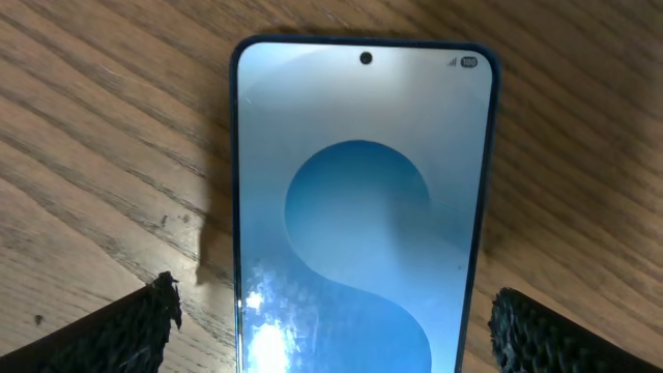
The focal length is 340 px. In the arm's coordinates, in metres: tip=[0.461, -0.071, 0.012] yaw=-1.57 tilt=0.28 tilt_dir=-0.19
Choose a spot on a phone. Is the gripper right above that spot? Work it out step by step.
Phone: at (365, 112)
Spot straight below the gripper: (328, 285)
Gap right in the image: about 0.010 m
Gap up in the image: about 0.054 m
Image right, in the arm's axes = (cos(yaw), sin(yaw)) = (cos(-1.57), sin(-1.57)) = (0.001, -1.000)
Image up, in the arm's axes = (-sin(yaw), cos(yaw)) = (1.000, 0.001)
Move = gap right * image right + gap up * image up = 0.010 * (0.001, -1.000) + 0.054 * (1.000, 0.001) = (0.054, -0.010) m
Target = tip + move = (0.461, -0.071) + (0.054, -0.010) = (0.515, -0.081) m
Distance to move = sqrt(0.054^2 + (-0.010)^2) = 0.055 m
Lined up (within 0.02 m)? 0.055 >= 0.02, so no
